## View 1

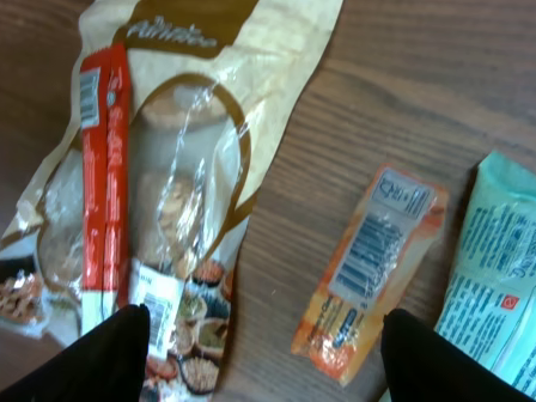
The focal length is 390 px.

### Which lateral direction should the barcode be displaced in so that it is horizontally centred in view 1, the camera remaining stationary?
right

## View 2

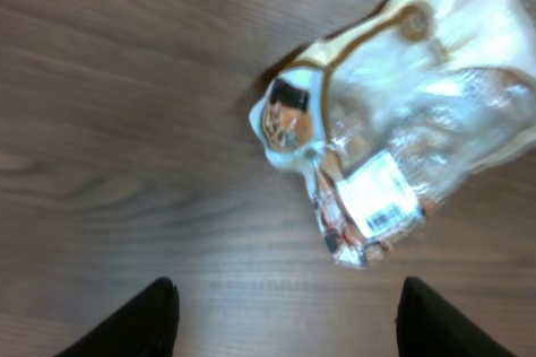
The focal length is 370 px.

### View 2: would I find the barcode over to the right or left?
right

